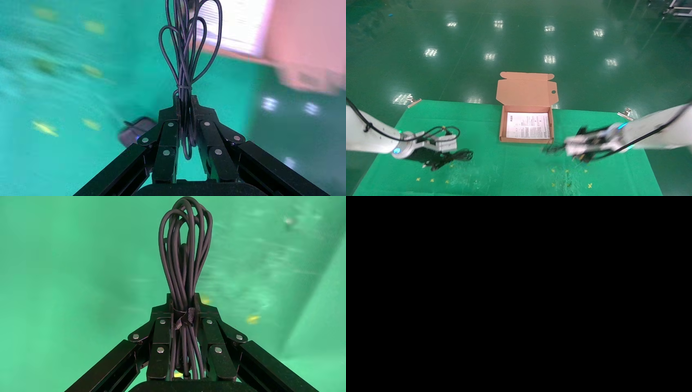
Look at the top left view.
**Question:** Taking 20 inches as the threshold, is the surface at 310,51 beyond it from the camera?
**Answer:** Nope

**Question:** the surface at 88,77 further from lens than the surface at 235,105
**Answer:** Nope

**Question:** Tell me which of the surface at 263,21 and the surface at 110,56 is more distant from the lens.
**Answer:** surface at 263,21

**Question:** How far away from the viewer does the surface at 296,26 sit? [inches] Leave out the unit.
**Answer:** 12.0

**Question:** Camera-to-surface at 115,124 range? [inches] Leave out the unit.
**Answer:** 10.7

